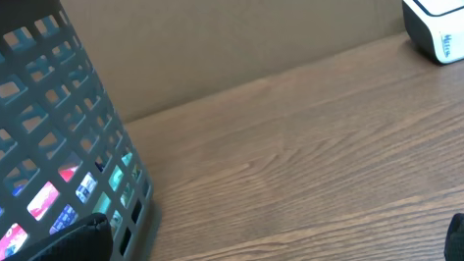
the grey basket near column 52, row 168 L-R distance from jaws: left by 0.163 meters
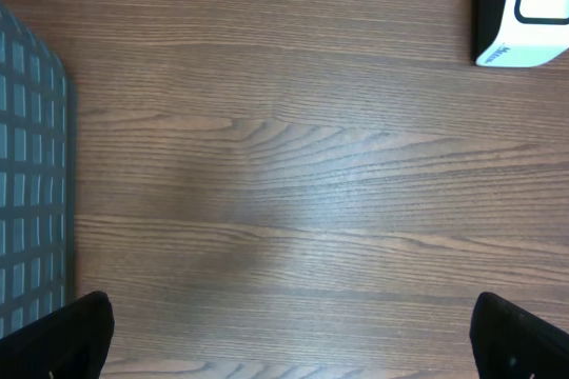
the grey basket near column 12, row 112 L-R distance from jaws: left by 0.214 meters
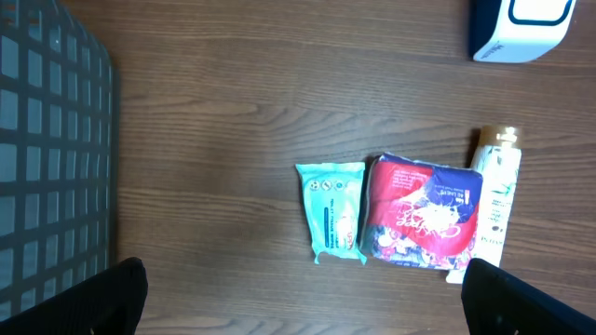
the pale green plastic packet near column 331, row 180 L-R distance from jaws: right by 0.041 meters
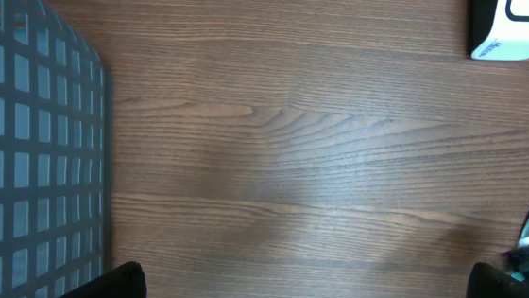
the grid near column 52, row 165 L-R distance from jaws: left by 0.214 meters
